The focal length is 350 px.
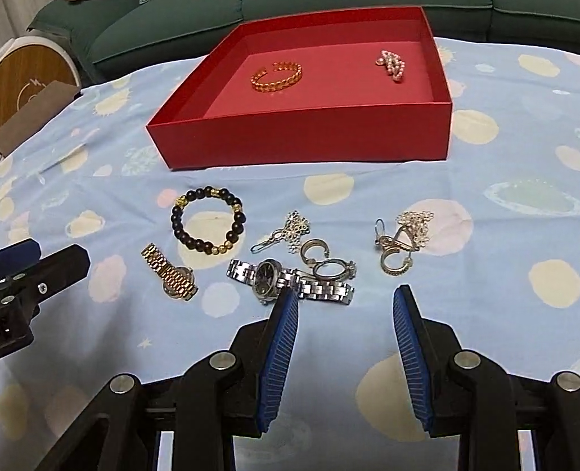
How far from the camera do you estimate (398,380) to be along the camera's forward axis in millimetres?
151

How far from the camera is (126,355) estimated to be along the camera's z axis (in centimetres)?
19.5

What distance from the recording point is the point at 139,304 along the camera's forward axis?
8.56 inches

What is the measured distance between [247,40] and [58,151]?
317 mm

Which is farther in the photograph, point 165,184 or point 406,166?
point 165,184

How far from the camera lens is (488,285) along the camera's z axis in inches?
6.51

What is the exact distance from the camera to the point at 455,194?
20.8 cm

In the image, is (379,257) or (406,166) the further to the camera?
(406,166)

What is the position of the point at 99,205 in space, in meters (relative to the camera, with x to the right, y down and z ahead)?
(-0.183, -0.024, 0.294)

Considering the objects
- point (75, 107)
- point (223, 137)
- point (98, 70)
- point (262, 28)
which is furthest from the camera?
point (98, 70)

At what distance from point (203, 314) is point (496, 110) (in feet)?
0.930

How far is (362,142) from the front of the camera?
0.232m

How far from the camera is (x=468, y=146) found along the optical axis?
9.11 inches

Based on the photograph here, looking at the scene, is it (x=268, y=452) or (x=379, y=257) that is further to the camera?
(x=379, y=257)

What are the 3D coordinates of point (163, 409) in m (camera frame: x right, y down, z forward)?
(-0.031, 0.041, 0.071)

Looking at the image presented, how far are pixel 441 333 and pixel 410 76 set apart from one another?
0.990 ft

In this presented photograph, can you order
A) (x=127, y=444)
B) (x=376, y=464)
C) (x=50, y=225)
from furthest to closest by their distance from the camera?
(x=50, y=225) > (x=376, y=464) > (x=127, y=444)

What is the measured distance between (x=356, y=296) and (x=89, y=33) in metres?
1.475

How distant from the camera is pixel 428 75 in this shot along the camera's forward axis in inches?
11.92

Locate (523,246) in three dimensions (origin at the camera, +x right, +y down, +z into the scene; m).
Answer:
(0.137, 0.009, 0.172)

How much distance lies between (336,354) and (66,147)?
46.6cm

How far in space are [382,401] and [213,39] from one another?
1061 mm

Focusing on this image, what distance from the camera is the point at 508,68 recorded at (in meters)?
0.287
